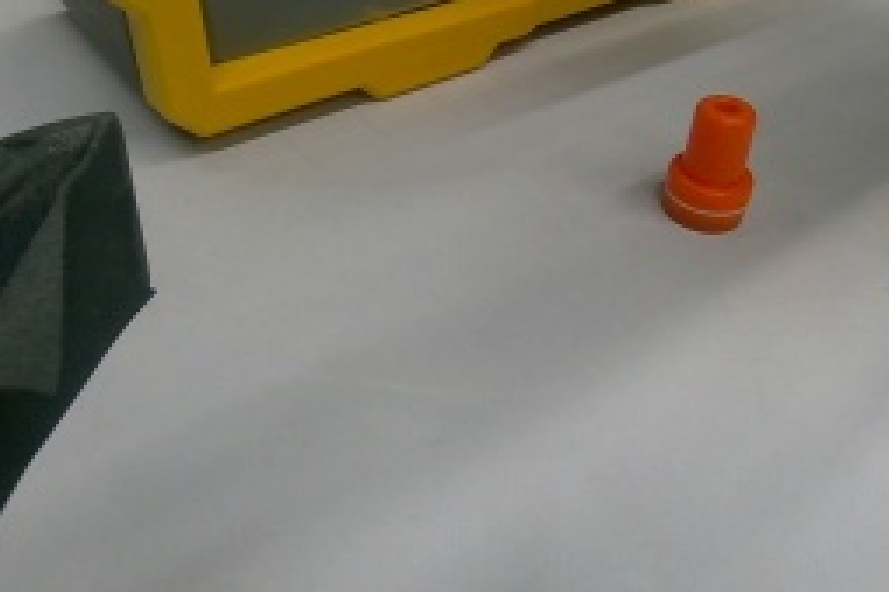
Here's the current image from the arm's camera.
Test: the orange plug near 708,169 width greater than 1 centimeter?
yes
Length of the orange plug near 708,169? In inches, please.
1.6
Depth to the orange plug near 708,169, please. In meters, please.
0.227
